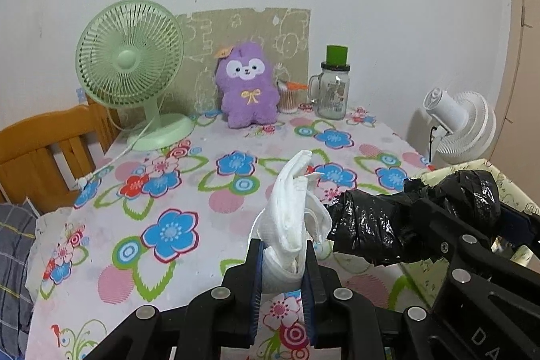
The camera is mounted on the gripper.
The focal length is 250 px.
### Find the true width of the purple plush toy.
0.12 meters

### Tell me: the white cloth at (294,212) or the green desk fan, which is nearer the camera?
the white cloth

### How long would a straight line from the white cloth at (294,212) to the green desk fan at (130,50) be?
0.41 meters

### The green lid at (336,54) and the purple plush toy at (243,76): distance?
0.22 meters

